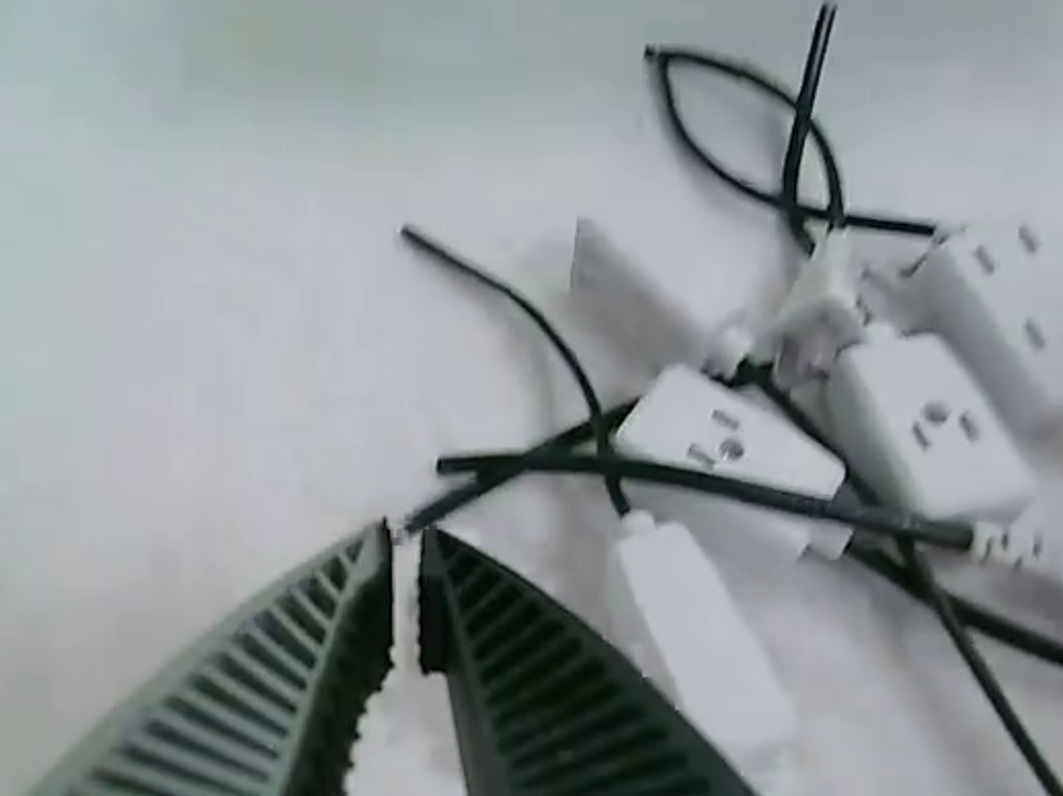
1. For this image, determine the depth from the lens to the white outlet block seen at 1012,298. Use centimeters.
21.6cm
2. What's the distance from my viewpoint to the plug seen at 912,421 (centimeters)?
19.6cm
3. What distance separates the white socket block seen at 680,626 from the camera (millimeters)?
181mm
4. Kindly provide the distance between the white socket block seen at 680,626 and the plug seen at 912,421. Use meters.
0.067m
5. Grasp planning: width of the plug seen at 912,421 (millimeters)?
30mm
